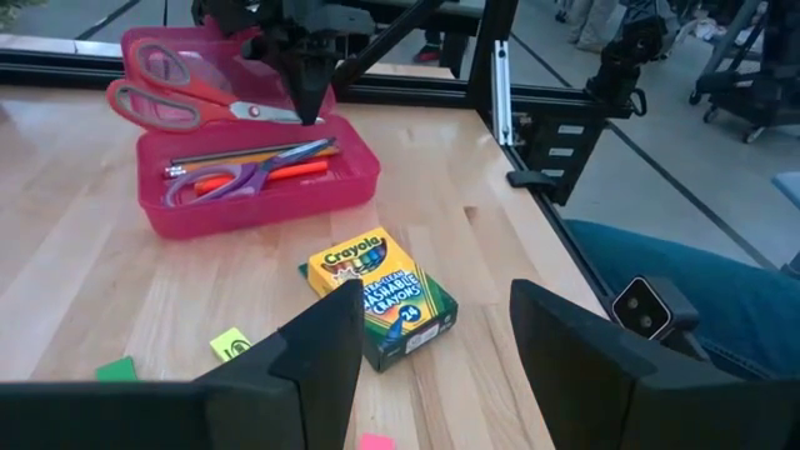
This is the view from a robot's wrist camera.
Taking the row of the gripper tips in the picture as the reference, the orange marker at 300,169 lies above it.
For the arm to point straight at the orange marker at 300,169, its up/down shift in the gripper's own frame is 3.3 centimeters down.
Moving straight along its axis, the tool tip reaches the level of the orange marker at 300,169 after 33.2 centimeters.
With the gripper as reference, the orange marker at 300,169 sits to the left.
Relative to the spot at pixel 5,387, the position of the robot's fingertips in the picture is higher.
